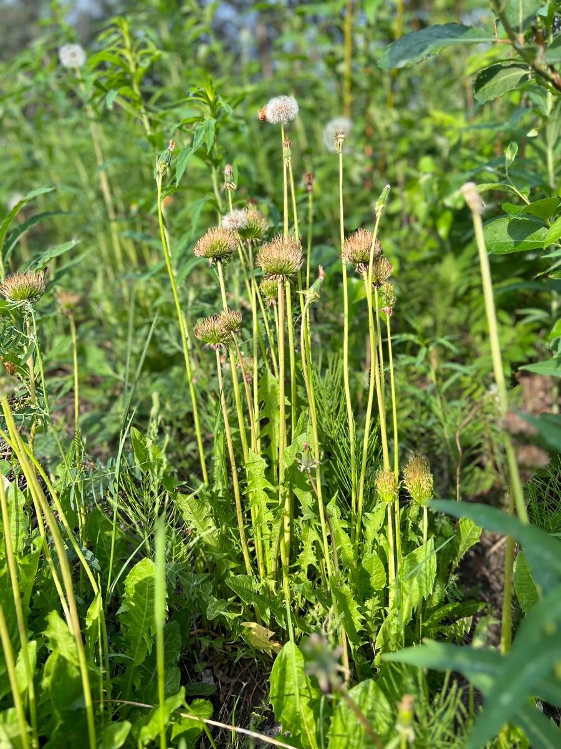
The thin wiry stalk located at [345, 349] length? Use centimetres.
It's about 30.1 cm long.
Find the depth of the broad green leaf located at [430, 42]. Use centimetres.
Around 66.3 cm.
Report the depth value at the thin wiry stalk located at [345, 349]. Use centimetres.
Looks like 72.2 cm.
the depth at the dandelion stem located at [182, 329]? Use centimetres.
Approximately 76.2 cm.
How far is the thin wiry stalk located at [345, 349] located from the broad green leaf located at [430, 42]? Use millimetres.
Close to 236 mm.
